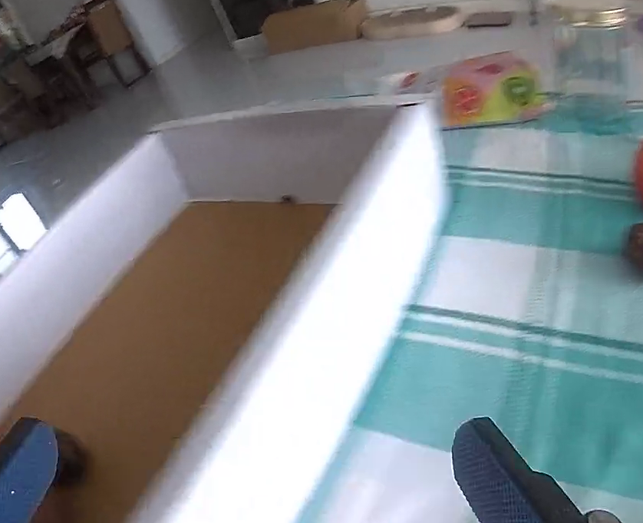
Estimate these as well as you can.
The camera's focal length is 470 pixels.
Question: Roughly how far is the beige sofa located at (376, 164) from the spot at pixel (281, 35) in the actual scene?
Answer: I can't see the beige sofa here.

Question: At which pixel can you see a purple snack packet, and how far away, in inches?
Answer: This photo doesn't show any purple snack packet.

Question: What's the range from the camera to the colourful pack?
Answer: 18.1 inches

